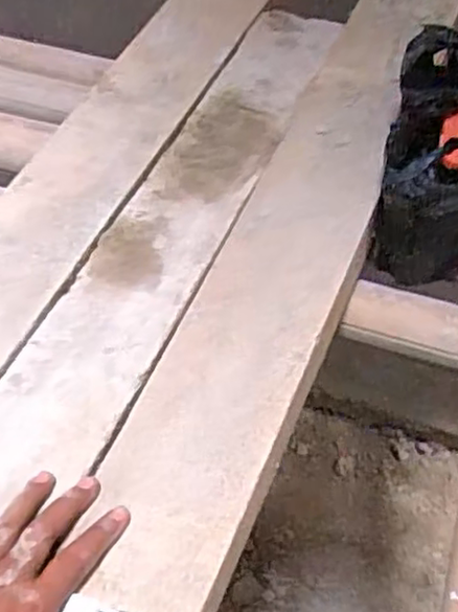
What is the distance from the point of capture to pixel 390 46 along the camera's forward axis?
875 mm

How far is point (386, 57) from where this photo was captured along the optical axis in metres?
0.862

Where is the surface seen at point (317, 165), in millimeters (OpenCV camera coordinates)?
(89, -137, 745)

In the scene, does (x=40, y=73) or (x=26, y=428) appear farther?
(x=40, y=73)

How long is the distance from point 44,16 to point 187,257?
1.185 metres

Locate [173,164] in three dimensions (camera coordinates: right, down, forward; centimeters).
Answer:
(-5.8, -14.2, 76.4)

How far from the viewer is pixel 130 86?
2.803 feet

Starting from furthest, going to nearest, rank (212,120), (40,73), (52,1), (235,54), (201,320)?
(52,1) → (40,73) → (235,54) → (212,120) → (201,320)

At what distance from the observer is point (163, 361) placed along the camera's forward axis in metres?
0.594

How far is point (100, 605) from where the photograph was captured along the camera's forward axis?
1.510 feet

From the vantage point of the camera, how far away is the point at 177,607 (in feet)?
1.496

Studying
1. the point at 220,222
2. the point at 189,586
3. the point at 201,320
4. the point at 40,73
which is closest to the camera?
the point at 189,586

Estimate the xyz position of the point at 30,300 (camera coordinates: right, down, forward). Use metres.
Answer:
(-0.176, -0.003, 0.642)

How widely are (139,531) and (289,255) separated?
0.294 m

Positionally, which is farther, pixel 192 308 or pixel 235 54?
pixel 235 54

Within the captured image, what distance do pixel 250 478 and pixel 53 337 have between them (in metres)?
0.217

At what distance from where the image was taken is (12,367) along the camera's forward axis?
23.36 inches

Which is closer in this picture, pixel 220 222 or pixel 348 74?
pixel 220 222

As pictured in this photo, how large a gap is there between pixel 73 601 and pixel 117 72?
2.082 ft

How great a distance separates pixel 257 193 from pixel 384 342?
193 millimetres

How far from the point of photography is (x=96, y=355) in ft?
1.955

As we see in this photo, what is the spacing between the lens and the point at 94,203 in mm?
729

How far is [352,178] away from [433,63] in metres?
0.137
